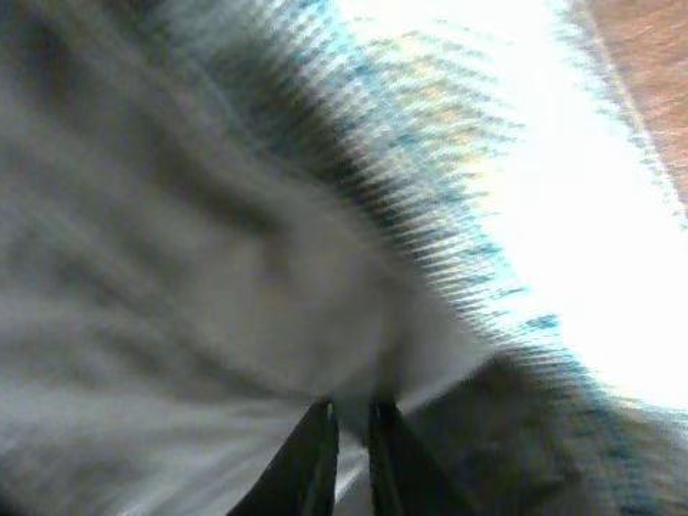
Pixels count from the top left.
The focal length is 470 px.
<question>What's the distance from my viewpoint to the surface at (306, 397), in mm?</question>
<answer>110 millimetres</answer>
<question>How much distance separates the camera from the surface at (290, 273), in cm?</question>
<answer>10.4 centimetres</answer>
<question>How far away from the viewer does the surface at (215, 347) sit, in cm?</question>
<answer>11.0 centimetres</answer>
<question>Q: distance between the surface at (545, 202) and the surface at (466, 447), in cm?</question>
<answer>5.8 centimetres</answer>
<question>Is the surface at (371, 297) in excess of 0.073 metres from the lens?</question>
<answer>yes</answer>
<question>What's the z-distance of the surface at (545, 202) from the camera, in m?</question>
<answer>0.092 metres</answer>
